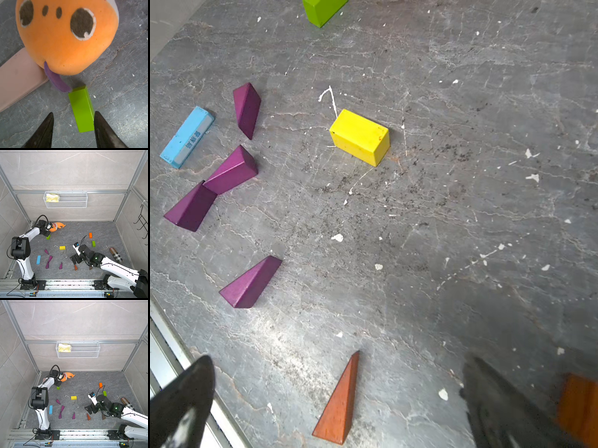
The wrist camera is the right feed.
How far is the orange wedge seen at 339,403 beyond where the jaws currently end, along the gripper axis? 5.6 cm
